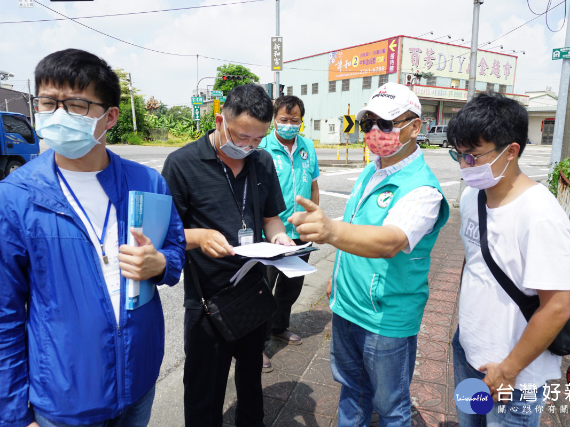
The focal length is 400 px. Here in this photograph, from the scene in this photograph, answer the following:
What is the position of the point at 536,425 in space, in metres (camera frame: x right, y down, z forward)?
(1.00, 0.84, 1.55)

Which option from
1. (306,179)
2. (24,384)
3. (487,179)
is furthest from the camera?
(306,179)

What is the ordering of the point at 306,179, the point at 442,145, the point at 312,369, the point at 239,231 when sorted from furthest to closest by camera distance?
the point at 442,145 → the point at 306,179 → the point at 312,369 → the point at 239,231

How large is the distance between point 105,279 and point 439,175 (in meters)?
15.0

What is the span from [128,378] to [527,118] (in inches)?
73.1

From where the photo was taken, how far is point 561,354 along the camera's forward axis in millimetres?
1473

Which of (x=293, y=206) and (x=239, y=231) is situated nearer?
(x=239, y=231)

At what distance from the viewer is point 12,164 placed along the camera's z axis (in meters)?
11.3

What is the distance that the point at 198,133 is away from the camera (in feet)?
105

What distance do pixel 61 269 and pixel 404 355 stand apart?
1511 mm

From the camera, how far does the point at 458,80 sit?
117ft

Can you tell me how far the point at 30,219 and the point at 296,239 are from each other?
2.45m

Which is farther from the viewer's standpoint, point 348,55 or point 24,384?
point 348,55

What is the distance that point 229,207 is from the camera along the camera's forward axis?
7.06 ft

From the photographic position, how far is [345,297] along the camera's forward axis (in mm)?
2007

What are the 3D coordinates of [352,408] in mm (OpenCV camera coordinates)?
(368, 1053, 2148)

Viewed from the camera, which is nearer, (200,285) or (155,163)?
(200,285)

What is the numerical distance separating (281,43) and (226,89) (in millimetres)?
26270

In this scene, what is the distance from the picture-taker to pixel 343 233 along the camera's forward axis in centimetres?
145

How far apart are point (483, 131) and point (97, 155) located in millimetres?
1517

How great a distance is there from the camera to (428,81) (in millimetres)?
34290

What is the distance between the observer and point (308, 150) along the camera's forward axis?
3.90 m

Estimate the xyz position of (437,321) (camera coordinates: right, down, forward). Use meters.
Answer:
(1.52, 1.07, 3.93)
